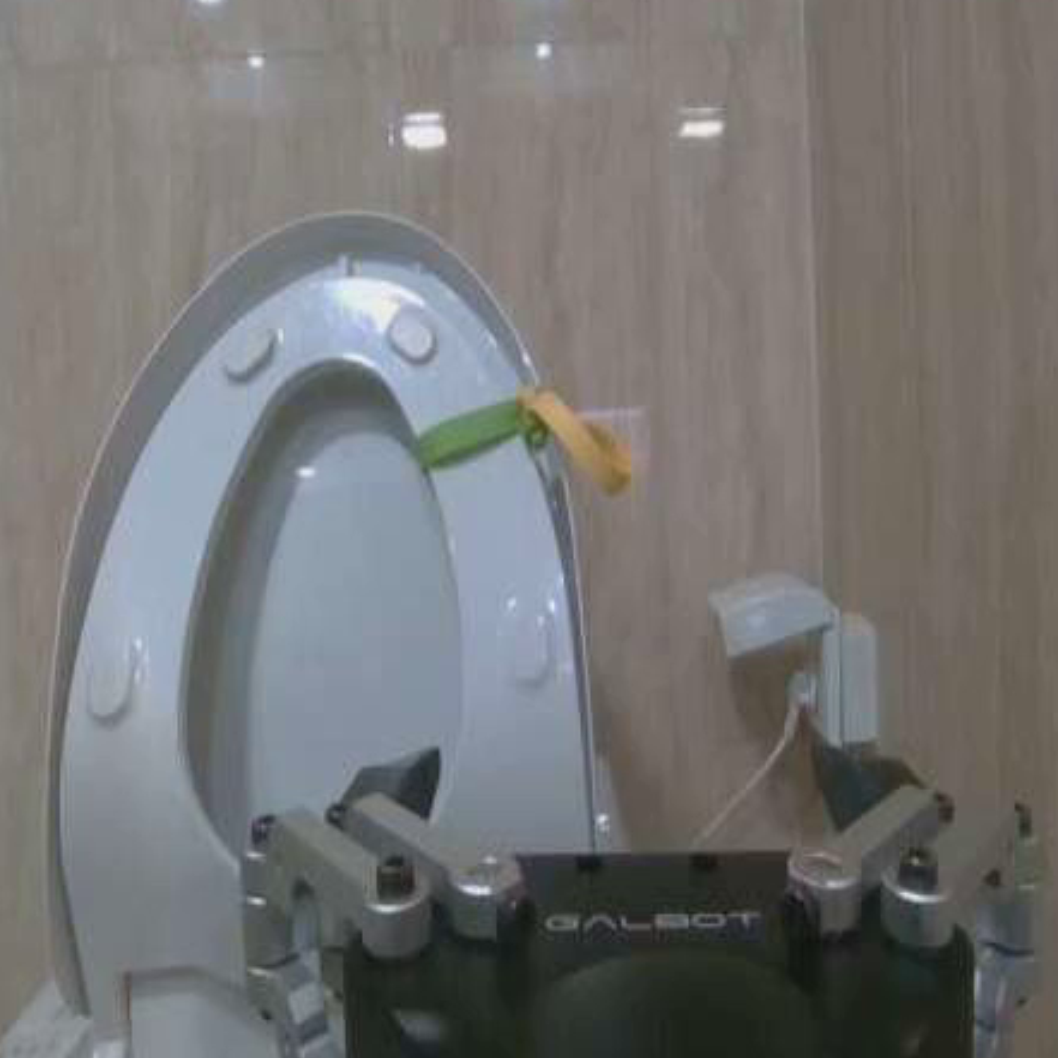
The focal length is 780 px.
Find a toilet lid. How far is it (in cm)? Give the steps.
Position in the image: (296, 610)
Edge pixels: (57, 638), (576, 596)
Size in the image = √((576 − 57)² + (638 − 596)²) = 521 px
Physical size ≈ 37.9 cm
Distance from the camera = focal length × physical size ÷ size in the image = 780 × 37.9 ÷ 521 = 56.7 cm
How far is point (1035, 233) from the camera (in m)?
0.505
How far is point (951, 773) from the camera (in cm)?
64.9
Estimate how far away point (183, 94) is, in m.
0.869
